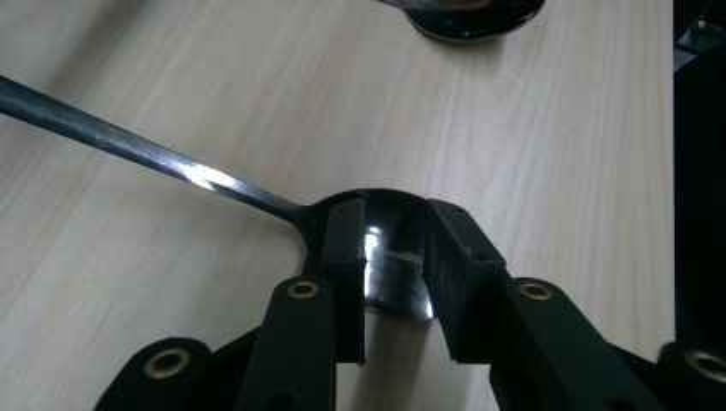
For this image, is the spot at x=512, y=120 less than 8 cm away from the camera?
Options: Yes | No
No
Could you figure out which of the spot at x=161, y=232 and the spot at x=493, y=379 is farther away?
Options: the spot at x=161, y=232 | the spot at x=493, y=379
the spot at x=161, y=232
How far into the scene is the spot at x=428, y=112, counting from the camera?
Options: 62.6 cm | 6.3 cm | 29.0 cm | 13.5 cm
13.5 cm
How far off is the spot at x=512, y=120 from the spot at x=161, y=232?
Options: 5.7 cm | 12.5 cm
12.5 cm
How far away from the viewer does the spot at x=493, y=226 sit?
Options: 12.2 cm | 17.9 cm | 26.4 cm | 38.9 cm
12.2 cm
